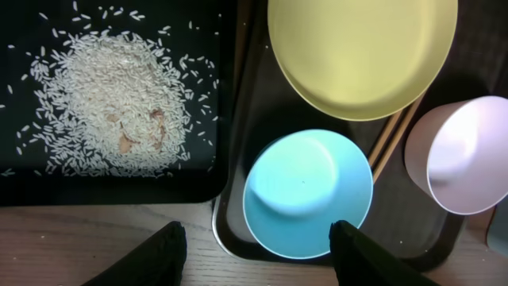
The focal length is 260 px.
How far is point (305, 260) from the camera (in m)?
0.29
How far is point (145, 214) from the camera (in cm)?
25.2
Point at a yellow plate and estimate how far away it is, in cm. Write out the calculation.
Pixel: (360, 48)
Edges: (278, 60), (444, 60)
Apparent size = 444 - 278 = 166 px
Actual size: about 16.5 cm
Depth = focal length * actual size / apparent size = 260 * 16.5 / 166 = 25.8 cm
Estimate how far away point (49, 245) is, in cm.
24.1
